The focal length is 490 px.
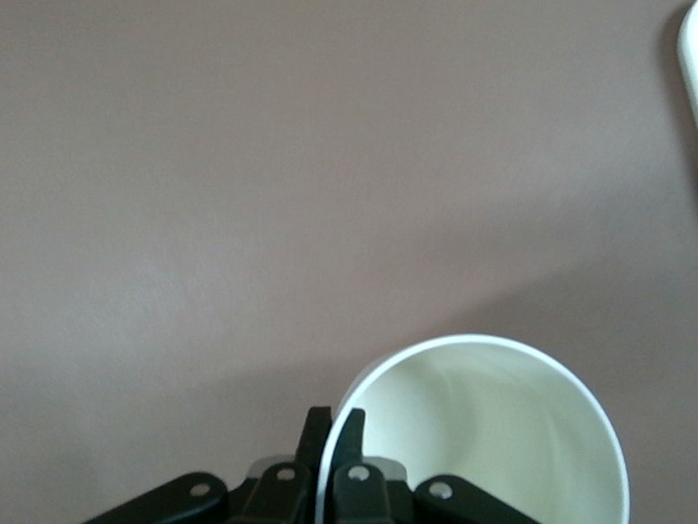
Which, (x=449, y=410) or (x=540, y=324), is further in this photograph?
(x=540, y=324)

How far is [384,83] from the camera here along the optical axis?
0.287 meters

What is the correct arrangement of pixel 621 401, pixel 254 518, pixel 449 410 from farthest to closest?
pixel 621 401, pixel 449 410, pixel 254 518

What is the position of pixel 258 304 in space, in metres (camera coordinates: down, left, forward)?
(0.025, 0.052, 0.287)

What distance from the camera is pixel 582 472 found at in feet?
0.516

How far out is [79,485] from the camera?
28.9 cm

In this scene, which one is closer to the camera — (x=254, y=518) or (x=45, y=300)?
(x=254, y=518)

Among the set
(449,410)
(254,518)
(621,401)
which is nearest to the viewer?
(254,518)

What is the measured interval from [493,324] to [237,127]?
0.188 metres

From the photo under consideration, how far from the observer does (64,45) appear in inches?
11.54

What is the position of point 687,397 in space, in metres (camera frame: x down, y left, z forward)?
(0.079, -0.198, 0.279)

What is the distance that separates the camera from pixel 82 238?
0.291m

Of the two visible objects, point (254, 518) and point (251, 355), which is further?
point (251, 355)

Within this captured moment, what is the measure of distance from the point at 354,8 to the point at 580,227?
18.4 centimetres

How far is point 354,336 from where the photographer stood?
285mm

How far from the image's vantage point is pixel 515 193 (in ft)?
0.929

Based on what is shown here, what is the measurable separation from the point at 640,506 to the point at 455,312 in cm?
15.8

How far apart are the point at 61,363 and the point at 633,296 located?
0.336 meters

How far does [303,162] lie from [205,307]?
10.1 cm

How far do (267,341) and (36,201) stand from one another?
15.8cm

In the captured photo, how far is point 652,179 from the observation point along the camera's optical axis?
11.05 inches

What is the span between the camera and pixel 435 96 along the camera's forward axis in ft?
0.937

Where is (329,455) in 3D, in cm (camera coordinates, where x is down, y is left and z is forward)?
(5.1, 0.5, 13.0)
